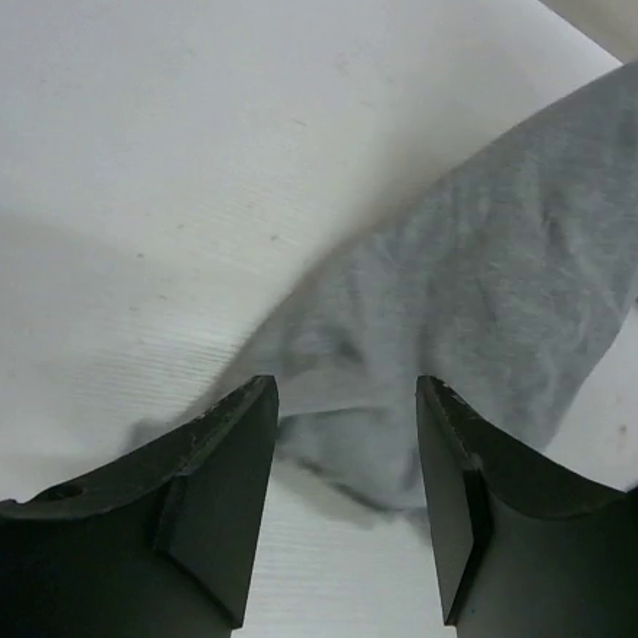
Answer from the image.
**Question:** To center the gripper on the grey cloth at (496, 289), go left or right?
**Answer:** right

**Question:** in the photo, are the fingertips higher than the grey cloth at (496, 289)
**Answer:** no

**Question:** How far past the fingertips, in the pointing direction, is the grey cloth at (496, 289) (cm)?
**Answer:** 14.8

